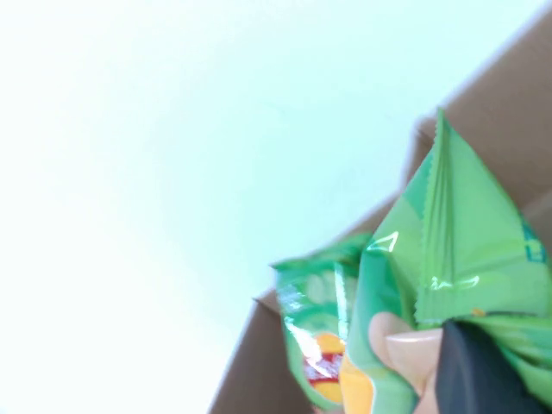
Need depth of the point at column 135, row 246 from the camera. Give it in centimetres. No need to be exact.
around 69 centimetres
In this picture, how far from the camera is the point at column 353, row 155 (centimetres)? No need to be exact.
around 47 centimetres
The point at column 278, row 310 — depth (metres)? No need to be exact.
around 0.67 metres
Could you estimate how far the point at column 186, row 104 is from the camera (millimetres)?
around 500 millimetres
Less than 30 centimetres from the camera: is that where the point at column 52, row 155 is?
no
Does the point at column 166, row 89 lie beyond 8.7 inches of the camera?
yes
